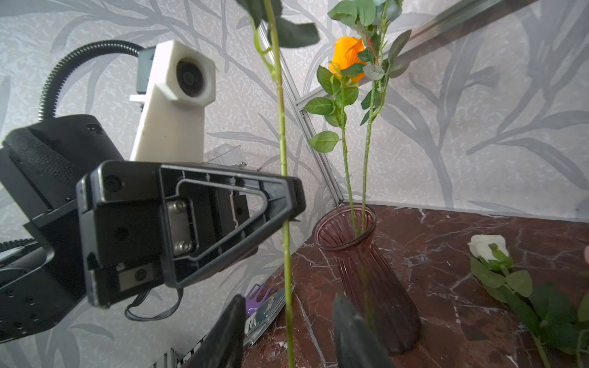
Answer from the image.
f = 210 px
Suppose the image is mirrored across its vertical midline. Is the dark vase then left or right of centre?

Left.

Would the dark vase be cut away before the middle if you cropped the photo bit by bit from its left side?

No.

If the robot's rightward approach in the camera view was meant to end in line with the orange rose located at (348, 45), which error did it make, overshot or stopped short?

Stopped short.

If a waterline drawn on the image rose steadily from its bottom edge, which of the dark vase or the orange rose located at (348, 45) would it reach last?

The orange rose.

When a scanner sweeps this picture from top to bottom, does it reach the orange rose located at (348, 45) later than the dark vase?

No.

